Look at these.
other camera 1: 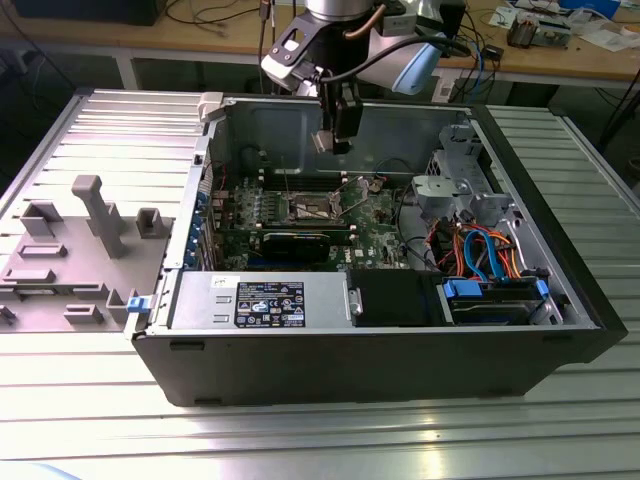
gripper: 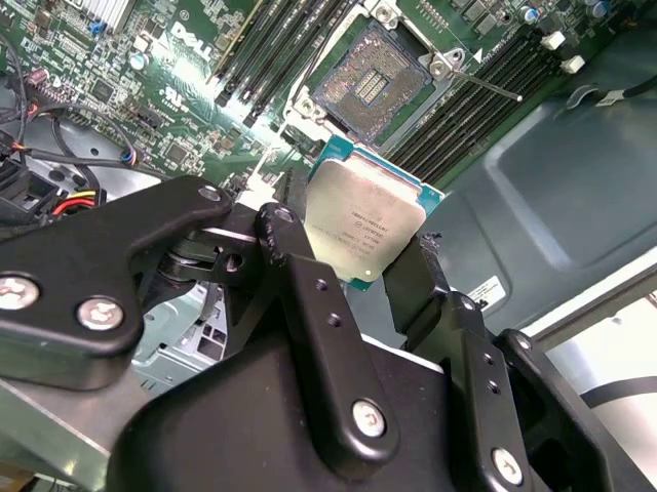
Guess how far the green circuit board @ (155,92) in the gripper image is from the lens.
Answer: 261 mm
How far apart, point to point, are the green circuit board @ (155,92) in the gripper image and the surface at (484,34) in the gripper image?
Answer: 206 mm
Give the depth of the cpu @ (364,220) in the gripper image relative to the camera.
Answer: 148 mm
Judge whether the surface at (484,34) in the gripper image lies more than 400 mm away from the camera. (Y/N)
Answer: N
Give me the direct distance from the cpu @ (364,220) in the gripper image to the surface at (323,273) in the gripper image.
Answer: 59 mm
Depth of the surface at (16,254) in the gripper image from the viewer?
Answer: 63 mm
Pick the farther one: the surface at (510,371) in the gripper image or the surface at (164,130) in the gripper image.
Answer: the surface at (164,130) in the gripper image
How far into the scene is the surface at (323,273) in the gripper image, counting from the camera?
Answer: 92 mm
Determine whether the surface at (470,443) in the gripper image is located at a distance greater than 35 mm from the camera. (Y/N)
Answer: Y
